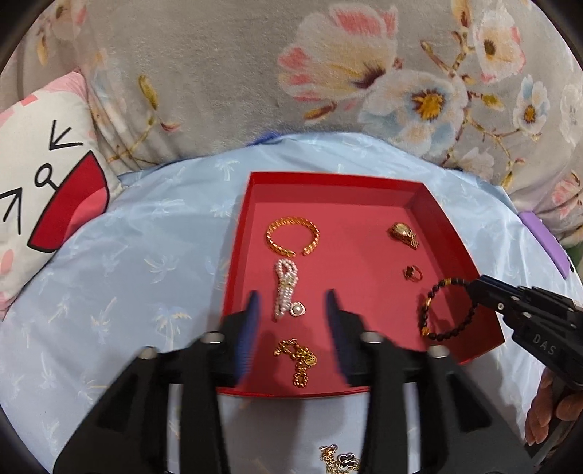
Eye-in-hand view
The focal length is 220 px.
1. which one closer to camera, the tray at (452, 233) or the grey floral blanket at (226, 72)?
Going with the tray.
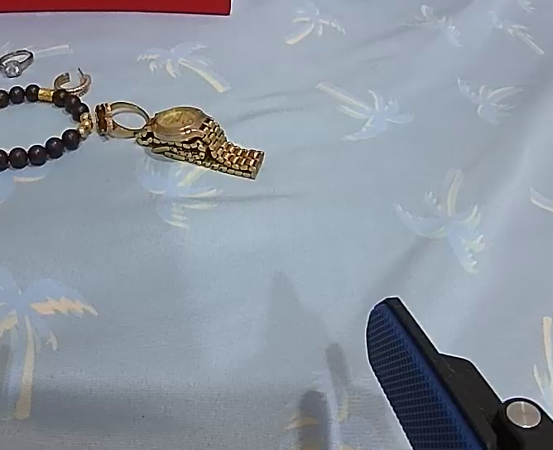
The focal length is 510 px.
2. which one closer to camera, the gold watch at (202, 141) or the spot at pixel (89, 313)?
Going with the spot at pixel (89, 313).
